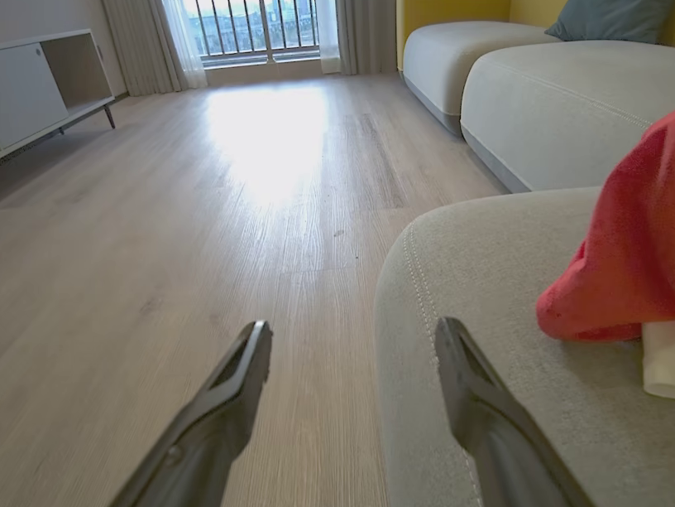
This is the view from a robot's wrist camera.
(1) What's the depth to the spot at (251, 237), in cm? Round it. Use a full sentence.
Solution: The spot at (251, 237) sits 110 cm from the camera.
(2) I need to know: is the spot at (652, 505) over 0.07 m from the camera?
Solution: yep
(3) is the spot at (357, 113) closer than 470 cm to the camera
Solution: yep
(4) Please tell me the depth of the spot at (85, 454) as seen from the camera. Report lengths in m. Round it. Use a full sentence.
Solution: The distance from the camera to the spot at (85, 454) is 0.59 m.
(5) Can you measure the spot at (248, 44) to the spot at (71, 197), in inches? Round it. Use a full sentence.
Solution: Going straight from the spot at (248, 44) to the spot at (71, 197) covers 90 in.
